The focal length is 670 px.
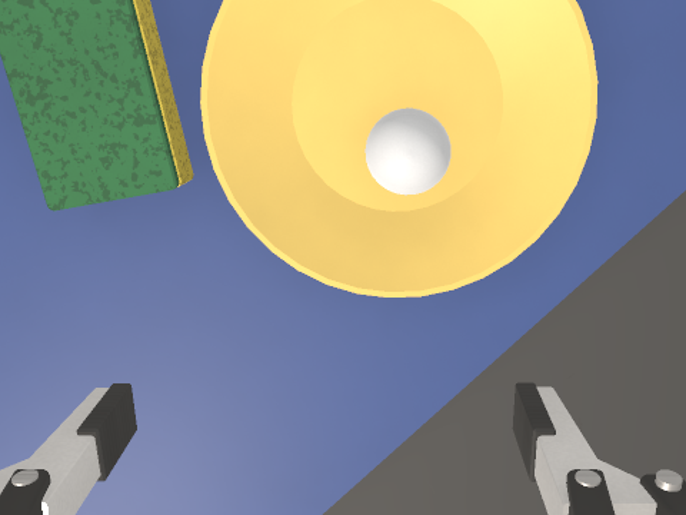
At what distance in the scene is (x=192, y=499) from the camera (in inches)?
15.72

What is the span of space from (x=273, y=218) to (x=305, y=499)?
17.3cm

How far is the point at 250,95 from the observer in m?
0.322

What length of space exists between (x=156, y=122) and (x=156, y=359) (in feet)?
0.447

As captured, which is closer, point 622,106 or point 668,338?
point 622,106

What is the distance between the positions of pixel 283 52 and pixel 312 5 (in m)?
0.025

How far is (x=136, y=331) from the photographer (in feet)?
1.224

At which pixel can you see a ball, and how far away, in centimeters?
(408, 150), 29.3 centimeters

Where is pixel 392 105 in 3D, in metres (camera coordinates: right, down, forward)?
(0.024, -0.074, 0.327)

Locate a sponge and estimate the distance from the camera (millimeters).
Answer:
(92,97), 310 millimeters

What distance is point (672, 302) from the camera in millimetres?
350

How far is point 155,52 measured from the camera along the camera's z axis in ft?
1.048

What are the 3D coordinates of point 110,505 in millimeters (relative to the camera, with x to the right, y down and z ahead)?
(-137, 146, 404)

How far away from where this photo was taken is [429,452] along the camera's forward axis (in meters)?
0.384

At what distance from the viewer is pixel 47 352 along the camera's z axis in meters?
0.380

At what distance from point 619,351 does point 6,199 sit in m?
0.334

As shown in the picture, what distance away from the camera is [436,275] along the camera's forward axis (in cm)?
33.1

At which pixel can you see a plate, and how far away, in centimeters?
(370, 63), 32.3 centimeters
